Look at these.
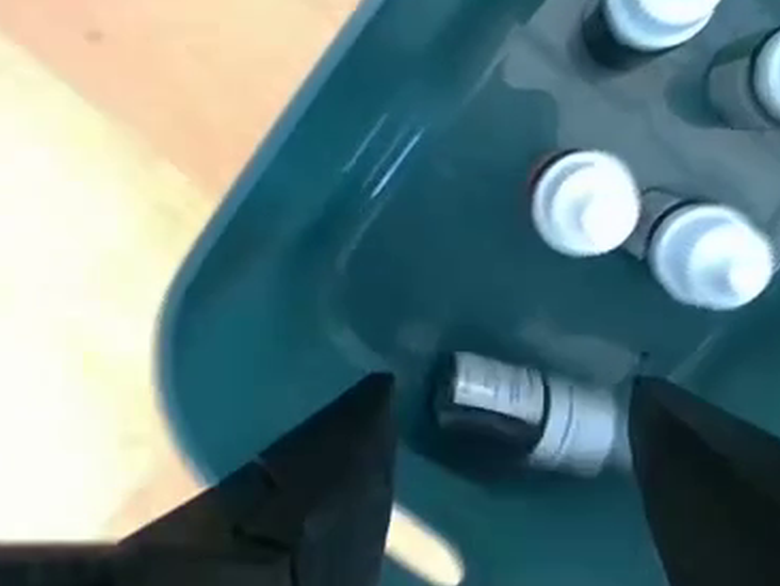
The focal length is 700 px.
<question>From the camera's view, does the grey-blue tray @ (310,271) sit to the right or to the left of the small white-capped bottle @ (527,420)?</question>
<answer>Left</answer>
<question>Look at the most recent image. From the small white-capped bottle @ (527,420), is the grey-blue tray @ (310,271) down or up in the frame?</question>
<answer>Up</answer>
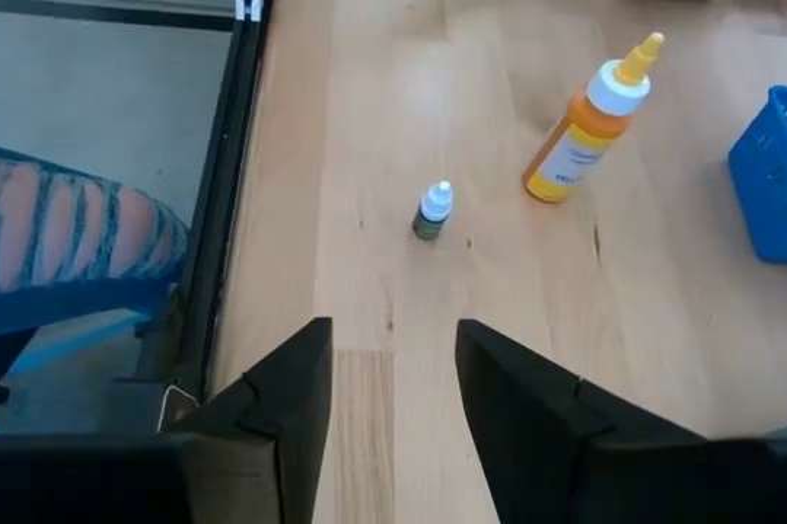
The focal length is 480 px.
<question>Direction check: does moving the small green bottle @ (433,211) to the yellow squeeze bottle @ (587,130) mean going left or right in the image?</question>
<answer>Right</answer>
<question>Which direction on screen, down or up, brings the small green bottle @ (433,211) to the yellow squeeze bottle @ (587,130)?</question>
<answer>Up</answer>
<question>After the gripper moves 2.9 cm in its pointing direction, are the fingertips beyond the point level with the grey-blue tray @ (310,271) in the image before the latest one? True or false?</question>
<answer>False</answer>
